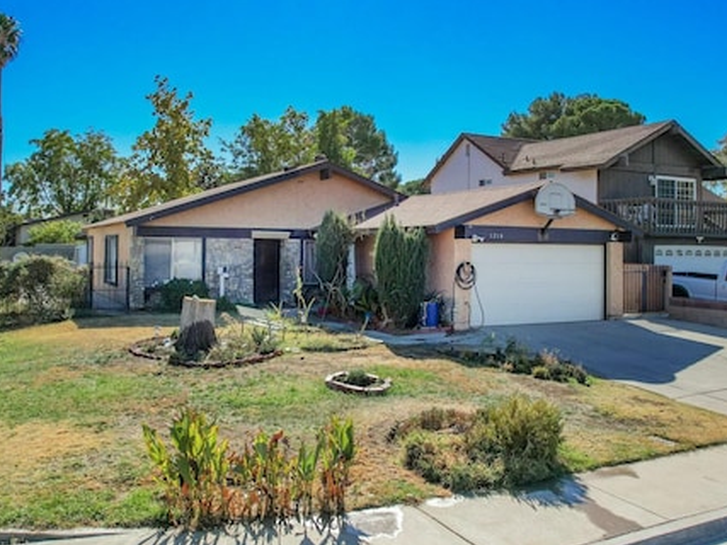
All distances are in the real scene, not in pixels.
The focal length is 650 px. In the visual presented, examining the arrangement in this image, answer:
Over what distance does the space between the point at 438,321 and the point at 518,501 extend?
32.5 ft

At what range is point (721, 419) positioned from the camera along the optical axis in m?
8.23

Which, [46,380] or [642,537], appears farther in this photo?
[46,380]

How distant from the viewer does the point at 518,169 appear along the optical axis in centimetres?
2622

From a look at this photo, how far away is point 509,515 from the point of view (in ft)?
17.4

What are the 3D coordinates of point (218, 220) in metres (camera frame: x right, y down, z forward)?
(-4.39, -1.57, 19.77)

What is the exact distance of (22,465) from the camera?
19.9ft

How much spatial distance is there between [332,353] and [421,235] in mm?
4241

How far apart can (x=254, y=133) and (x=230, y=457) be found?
118 feet

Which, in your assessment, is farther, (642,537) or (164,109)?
(164,109)

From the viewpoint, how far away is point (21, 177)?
50330 mm

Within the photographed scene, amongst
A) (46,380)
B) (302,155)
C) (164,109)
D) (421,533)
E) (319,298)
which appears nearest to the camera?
(421,533)

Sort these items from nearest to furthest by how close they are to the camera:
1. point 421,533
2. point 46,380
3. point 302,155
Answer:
point 421,533
point 46,380
point 302,155

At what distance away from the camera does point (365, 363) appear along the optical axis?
11.1 meters

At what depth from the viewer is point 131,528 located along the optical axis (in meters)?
4.90

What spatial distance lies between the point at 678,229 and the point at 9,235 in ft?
123

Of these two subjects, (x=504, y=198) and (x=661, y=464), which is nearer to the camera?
(x=661, y=464)

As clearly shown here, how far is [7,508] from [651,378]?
9.53m

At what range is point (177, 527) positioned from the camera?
16.2ft

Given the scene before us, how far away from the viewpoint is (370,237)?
1836 centimetres

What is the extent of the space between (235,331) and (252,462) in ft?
25.8

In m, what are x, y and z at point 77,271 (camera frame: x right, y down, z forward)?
(-7.76, -0.02, 17.73)

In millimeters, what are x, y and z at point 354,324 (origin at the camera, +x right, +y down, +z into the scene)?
(-213, 1307, 16379)
